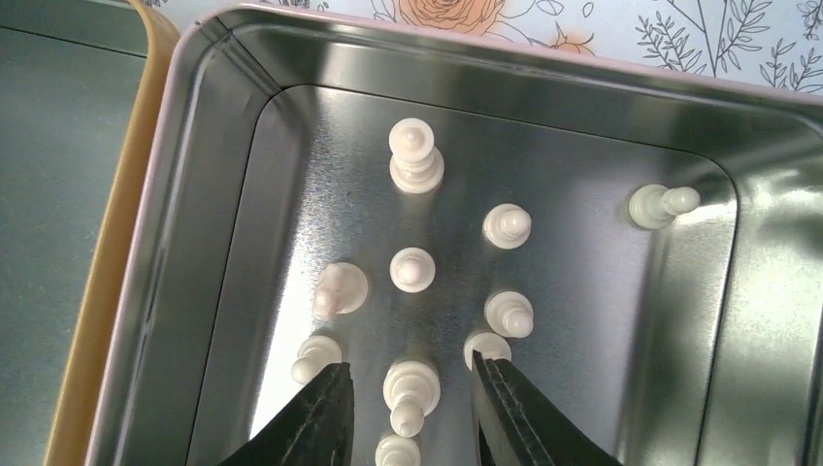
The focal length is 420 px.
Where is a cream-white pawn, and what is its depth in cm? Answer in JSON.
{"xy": [658, 203], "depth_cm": 13.8}
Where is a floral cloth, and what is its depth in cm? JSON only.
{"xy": [746, 41], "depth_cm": 15.6}
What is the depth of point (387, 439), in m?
0.147
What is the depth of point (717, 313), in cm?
14.8
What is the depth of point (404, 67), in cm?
12.6
